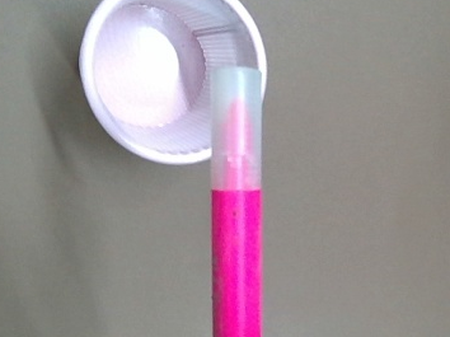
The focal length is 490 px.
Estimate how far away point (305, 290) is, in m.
0.43
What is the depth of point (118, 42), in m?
0.31
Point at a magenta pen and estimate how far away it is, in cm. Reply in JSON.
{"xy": [235, 93], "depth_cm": 14.3}
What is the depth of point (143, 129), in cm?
32.6
